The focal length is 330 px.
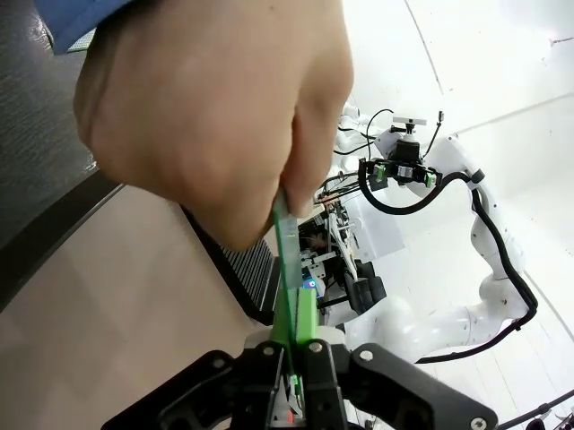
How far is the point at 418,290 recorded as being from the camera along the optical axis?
12.091 feet

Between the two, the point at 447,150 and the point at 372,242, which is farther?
the point at 372,242

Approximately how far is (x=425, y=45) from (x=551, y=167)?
2856 mm

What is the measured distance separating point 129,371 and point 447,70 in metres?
4.506

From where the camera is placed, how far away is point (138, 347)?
0.284 meters

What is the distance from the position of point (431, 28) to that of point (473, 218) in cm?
275.2

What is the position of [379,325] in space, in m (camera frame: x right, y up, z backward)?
(0.242, -0.276, -0.795)

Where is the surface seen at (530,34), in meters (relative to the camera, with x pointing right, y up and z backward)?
(3.430, 2.611, -3.086)

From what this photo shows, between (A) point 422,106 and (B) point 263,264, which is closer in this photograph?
(B) point 263,264

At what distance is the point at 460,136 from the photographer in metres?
3.941

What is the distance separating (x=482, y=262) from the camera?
353.7cm

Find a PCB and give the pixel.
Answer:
(286, 251)

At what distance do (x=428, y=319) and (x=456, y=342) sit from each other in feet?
0.346

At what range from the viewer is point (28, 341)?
0.174 metres

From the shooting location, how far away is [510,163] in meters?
4.003

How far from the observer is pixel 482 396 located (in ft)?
7.235

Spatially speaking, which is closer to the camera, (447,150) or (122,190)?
(122,190)

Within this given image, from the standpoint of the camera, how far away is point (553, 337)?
2.243 m
